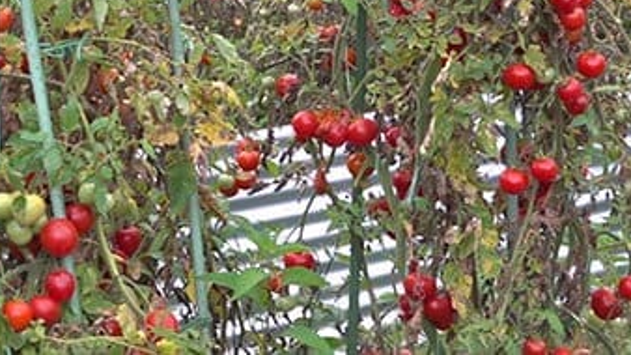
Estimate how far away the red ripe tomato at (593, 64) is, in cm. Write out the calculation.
Endpoints: (575, 63), (607, 63)
Physical size ≈ 4.5 cm
Apparent size = 607 - 575 = 32 px
Focal length ≈ 1710 px
Depth = focal length * physical size / apparent size = 1710 * 4.5 / 32 = 240.5 cm
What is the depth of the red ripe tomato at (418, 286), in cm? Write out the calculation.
Endpoints: (403, 286), (437, 286)
Physical size ≈ 5.0 cm
Apparent size = 437 - 403 = 34 px
Depth = focal length * physical size / apparent size = 1710 * 5.0 / 34 = 251.5 cm
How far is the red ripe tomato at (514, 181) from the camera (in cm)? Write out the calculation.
Endpoints: (498, 181), (530, 181)
Physical size ≈ 4.5 cm
Apparent size = 530 - 498 = 32 px
Depth = focal length * physical size / apparent size = 1710 * 4.5 / 32 = 240.5 cm
